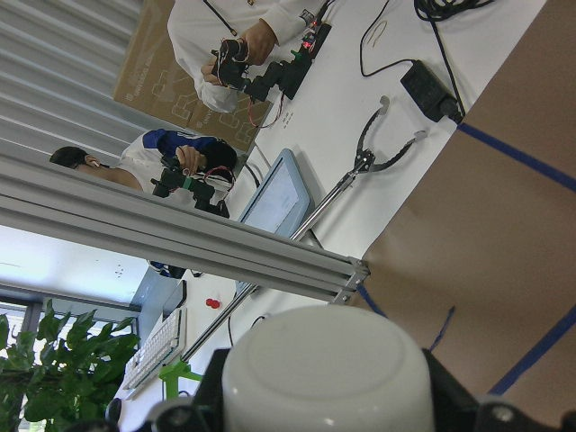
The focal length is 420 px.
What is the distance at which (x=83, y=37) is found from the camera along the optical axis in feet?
9.220

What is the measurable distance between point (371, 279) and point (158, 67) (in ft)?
8.127

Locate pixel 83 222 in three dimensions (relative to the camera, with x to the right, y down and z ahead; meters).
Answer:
(-0.194, 0.006, 0.393)

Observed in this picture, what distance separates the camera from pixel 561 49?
43.1cm

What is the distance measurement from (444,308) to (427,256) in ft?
0.212

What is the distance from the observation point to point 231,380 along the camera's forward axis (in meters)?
0.115

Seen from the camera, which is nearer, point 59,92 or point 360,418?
point 360,418

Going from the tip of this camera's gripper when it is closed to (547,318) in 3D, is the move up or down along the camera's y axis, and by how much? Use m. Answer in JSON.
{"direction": "down", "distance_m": 0.033}

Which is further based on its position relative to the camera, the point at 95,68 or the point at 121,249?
the point at 95,68

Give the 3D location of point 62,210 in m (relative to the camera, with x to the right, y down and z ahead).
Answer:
(-0.207, -0.005, 0.381)

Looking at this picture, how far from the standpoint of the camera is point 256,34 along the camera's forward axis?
3.883ft

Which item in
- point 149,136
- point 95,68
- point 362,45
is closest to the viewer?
point 362,45

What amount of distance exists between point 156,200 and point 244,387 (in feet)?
1.129

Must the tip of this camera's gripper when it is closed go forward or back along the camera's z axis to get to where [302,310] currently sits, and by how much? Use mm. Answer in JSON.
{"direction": "back", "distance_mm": 19}

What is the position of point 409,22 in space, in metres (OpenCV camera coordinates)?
(0.219, -0.356, 0.770)

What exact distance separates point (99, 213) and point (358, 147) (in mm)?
494

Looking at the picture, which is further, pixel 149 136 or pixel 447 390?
pixel 149 136

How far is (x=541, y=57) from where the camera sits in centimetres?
44.8

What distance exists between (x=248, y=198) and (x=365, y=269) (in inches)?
23.68

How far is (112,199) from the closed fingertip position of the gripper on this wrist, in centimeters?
30.3

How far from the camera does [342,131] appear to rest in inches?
33.36

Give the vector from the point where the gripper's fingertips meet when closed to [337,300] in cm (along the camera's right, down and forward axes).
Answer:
(5.3, 5.6, 40.5)

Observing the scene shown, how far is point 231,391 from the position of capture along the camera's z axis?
0.113 metres

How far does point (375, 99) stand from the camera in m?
0.788

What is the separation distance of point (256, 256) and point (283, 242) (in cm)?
3.9

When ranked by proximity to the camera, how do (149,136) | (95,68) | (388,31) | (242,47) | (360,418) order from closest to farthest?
(360,418) → (388,31) → (242,47) → (149,136) → (95,68)

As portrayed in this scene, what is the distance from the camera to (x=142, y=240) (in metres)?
0.423
